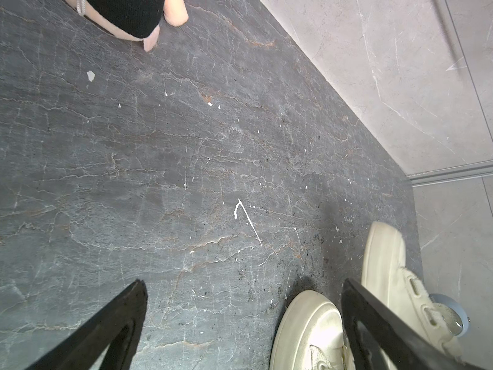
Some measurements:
Is the shoe at [309, 343] on the left or right of the gripper as seen in the photo?
a: right
b: left
-> a
What's the approach-axis offset to the shoe at [309, 343] from the fingertips?
a: 2 cm
b: 4 cm
c: 7 cm
-> c
Give the vertical distance between the gripper's pointing direction and the shoe at [309, 343] in the hand-mounted camera view.
a: 18 cm up
b: 18 cm down
-> b
